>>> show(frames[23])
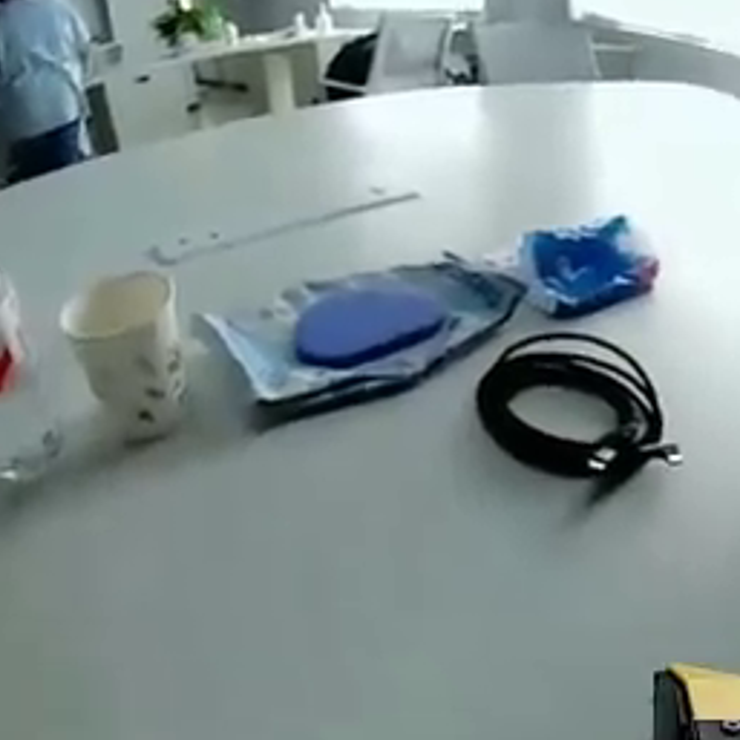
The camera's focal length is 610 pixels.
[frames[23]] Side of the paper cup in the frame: left.
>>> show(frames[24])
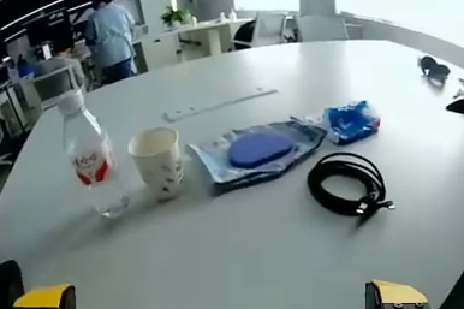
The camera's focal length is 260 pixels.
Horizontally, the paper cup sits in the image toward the left.
